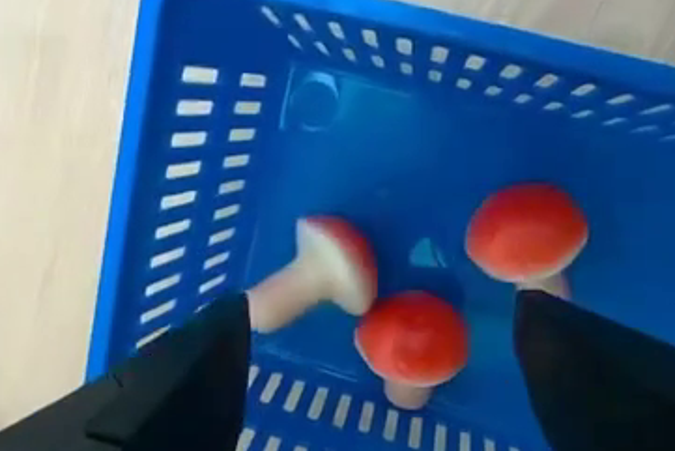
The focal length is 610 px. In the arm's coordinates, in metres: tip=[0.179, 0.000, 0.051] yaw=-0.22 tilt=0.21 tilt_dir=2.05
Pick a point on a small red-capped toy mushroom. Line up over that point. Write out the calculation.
Small red-capped toy mushroom: pixel (412, 334)
Where the gripper would land: (390, 249)
Error right in the image ≈ 0.007 m
Error up in the image ≈ -0.016 m
Image right, in the arm's axes = (cos(yaw), sin(yaw)) = (cos(-0.22), sin(-0.22)) = (0.976, -0.218)
Image up, in the arm's axes = (-sin(yaw), cos(yaw)) = (0.218, 0.976)
Move = error right × image right + error up × image up = 0.007 × (0.976, -0.218) + (-0.016) × (0.218, 0.976) = (0.003, -0.017) m
Target = tip + move = (0.179, 0.000) + (0.003, -0.017) = (0.182, -0.017) m
Distance to move = √(0.003² + (-0.017)²) = 0.017 m
Lined up to begin with (within 0.02 m)? 0.017 < 0.02, so yes
